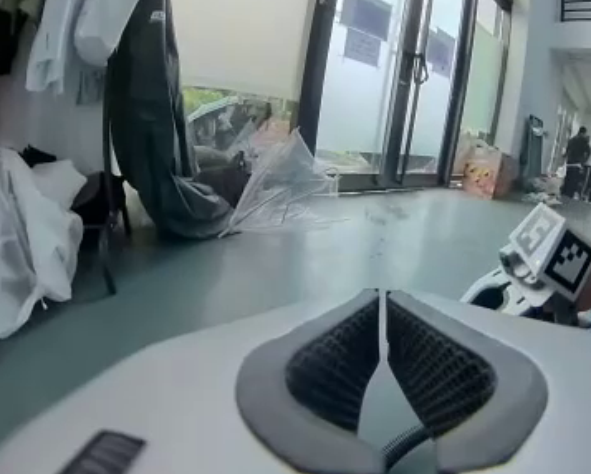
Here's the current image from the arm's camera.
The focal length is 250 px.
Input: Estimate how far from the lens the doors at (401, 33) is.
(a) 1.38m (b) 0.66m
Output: (a) 1.38m
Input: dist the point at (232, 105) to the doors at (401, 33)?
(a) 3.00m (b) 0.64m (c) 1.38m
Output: (c) 1.38m
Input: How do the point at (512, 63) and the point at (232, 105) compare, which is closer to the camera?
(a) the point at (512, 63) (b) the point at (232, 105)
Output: (b) the point at (232, 105)
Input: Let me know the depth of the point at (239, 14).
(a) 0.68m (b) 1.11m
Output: (b) 1.11m
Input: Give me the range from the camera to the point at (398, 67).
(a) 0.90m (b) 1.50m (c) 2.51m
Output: (b) 1.50m
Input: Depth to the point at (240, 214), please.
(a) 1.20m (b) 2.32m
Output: (a) 1.20m
